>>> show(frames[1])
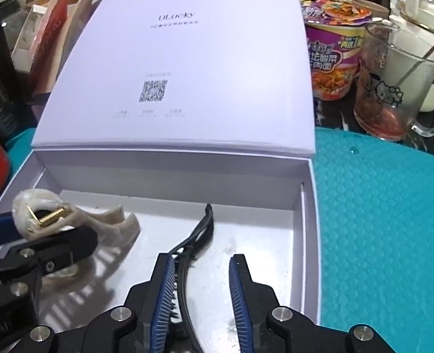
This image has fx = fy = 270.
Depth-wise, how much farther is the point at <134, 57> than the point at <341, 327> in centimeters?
6.5

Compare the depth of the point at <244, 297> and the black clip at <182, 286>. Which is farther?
black clip at <182, 286>

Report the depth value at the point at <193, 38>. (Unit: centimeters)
20.1

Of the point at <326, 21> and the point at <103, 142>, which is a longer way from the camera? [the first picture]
point at <326, 21>

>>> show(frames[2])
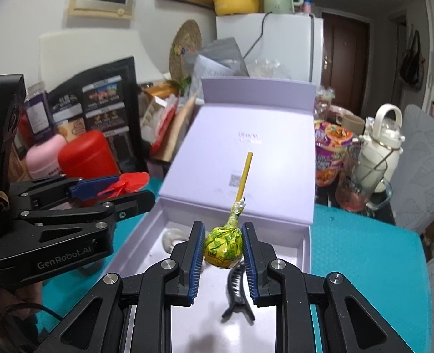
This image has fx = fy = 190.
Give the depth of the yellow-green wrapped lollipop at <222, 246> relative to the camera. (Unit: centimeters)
10.3

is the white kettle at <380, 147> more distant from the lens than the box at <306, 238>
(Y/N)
Y.

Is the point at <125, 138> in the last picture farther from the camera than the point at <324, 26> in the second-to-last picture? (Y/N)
Y.

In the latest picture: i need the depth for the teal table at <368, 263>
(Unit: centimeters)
20.0

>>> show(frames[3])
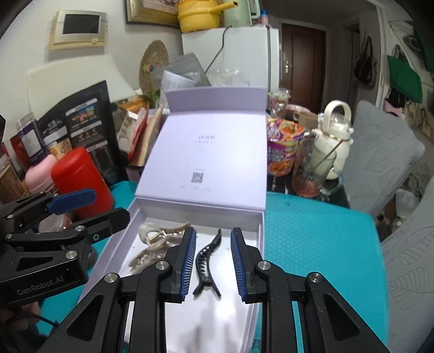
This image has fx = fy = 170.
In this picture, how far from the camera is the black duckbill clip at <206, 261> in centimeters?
22.5

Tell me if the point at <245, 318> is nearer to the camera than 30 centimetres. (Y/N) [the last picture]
Y.

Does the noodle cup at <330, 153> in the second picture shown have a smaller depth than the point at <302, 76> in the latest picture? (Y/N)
Y.

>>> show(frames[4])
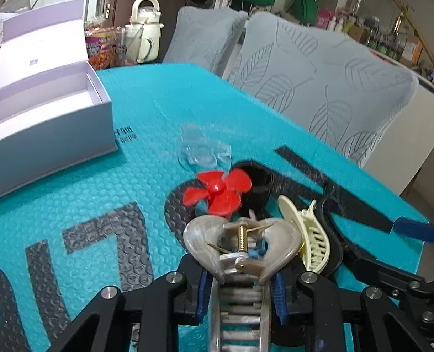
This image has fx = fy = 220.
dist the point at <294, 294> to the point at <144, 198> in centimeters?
14.5

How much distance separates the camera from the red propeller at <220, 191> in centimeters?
16.2

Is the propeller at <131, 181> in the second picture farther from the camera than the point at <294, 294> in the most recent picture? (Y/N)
Y.

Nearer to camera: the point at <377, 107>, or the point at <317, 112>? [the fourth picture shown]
point at <377, 107>

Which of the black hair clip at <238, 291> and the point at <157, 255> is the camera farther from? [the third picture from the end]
point at <157, 255>

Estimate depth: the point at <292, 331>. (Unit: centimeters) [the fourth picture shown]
11.0

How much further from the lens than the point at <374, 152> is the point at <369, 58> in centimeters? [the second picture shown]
176.3

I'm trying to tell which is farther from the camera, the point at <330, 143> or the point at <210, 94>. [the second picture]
point at <210, 94>

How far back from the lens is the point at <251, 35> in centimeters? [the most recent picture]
48.2

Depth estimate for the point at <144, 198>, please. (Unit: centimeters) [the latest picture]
18.0

